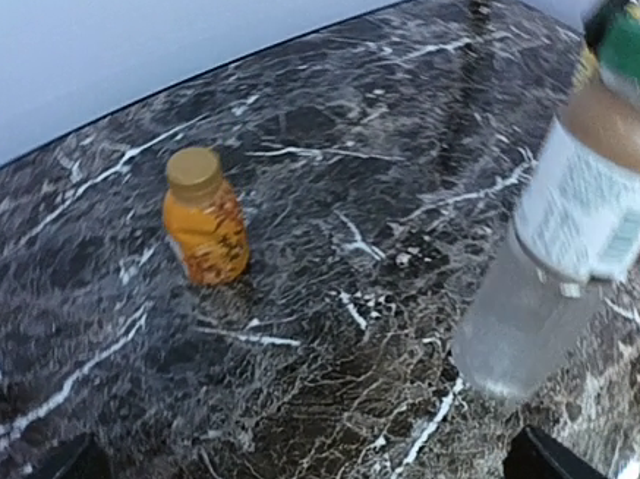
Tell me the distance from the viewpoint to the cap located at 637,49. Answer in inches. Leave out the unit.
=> 5
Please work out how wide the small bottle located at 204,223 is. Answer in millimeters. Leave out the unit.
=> 59
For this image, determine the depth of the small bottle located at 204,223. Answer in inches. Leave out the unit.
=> 15
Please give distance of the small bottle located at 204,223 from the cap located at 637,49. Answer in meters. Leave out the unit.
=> 0.31
